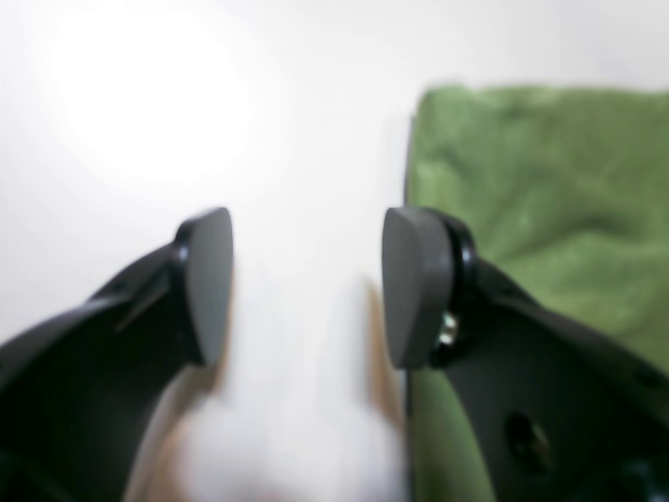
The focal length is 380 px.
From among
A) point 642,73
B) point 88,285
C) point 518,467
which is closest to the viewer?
point 518,467

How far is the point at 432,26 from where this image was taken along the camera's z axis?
0.543 feet

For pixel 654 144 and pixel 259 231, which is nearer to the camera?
pixel 259 231

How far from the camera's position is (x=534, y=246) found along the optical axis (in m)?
0.160

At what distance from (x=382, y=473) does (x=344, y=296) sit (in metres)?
0.069

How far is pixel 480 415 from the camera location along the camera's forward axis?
84 mm

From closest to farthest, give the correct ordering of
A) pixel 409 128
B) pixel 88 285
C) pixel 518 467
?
1. pixel 518 467
2. pixel 88 285
3. pixel 409 128

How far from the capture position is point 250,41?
13.9 cm

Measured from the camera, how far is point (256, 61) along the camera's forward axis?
13.9cm

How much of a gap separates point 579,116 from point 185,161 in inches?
7.02

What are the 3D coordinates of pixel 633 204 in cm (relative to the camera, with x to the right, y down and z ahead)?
(14.1, -2.2, 18.6)

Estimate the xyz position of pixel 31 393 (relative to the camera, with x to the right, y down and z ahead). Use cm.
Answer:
(-4.4, 2.1, 5.1)

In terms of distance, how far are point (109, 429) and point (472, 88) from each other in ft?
0.580

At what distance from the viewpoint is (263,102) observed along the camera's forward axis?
0.139 meters

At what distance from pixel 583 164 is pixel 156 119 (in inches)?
7.20

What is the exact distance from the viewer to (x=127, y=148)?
12.2cm

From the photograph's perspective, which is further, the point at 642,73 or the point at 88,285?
the point at 642,73

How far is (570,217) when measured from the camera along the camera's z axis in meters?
0.171

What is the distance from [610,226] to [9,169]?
0.769 ft

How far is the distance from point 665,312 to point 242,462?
19.2cm

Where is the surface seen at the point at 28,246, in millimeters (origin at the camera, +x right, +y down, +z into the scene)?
(-94, -1, 110)

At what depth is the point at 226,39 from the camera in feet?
0.446

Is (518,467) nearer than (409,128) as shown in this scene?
Yes
